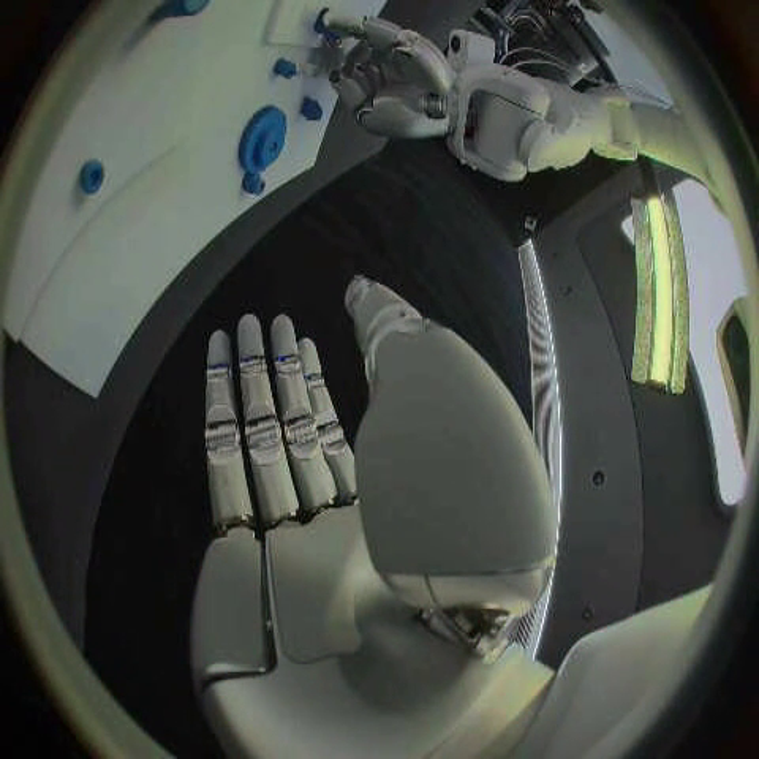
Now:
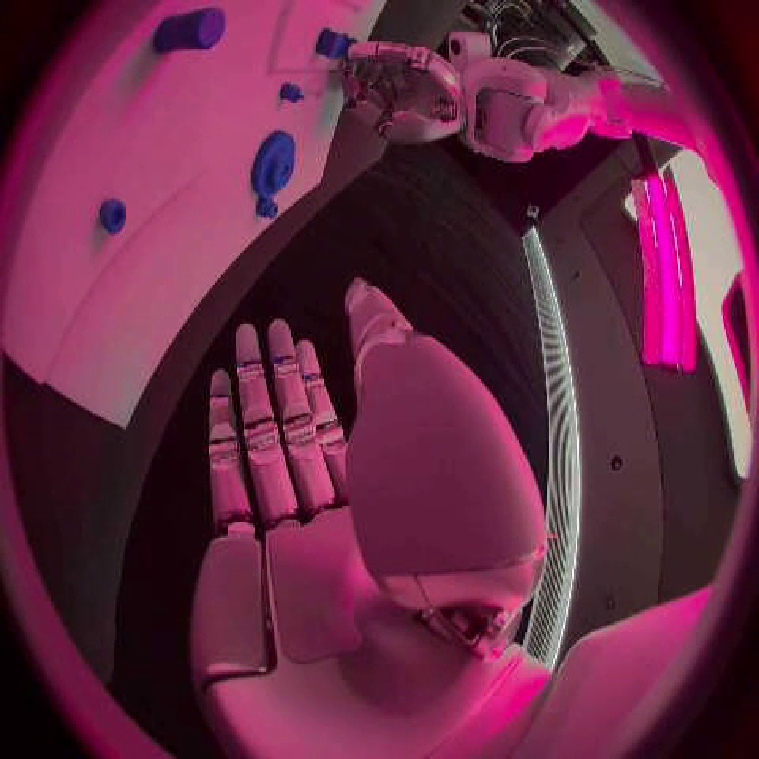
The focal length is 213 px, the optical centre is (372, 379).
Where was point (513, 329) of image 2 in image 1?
[502, 339]
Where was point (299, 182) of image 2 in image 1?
[289, 162]
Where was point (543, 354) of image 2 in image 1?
[530, 367]
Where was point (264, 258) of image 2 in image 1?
[251, 237]
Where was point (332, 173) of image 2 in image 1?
[326, 158]
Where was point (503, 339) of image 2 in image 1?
[492, 347]
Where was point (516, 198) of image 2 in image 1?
[515, 209]
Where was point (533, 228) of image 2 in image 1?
[529, 240]
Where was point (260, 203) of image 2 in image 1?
[246, 178]
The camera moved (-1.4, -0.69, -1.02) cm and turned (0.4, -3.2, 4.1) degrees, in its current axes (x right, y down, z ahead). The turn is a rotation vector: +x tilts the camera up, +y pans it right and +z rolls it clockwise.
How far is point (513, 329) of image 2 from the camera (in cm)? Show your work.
Same point in image 1: (502, 339)
Lens distortion: too large to triangulate
Depth ≈ 120.9 cm
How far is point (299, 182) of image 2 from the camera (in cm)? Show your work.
Same point in image 1: (289, 162)
Lens distortion: too large to triangulate
Depth ≈ 24.6 cm
